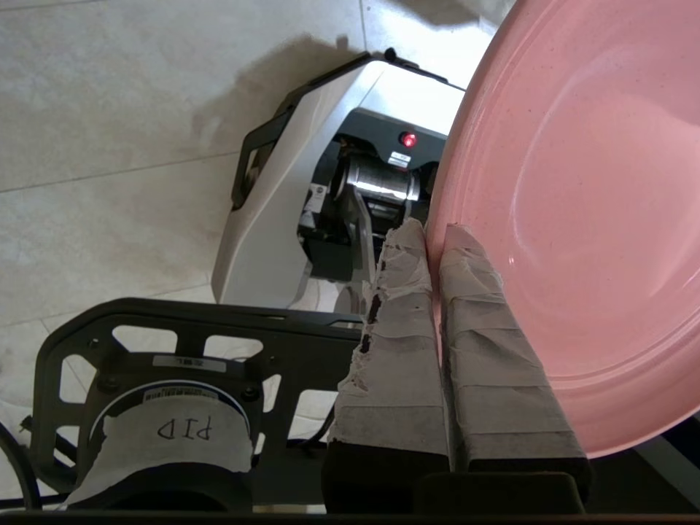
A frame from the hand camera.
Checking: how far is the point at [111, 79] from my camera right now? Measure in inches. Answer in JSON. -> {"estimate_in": 40.1}
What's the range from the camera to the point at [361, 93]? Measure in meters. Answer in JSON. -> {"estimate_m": 0.854}
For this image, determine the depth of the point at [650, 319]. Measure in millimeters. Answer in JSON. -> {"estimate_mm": 179}
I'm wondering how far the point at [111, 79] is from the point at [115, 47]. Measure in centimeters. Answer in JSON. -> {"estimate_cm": 6.5}
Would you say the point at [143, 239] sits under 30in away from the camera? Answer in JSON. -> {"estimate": false}
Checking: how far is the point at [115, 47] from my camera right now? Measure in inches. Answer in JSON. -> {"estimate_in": 39.0}
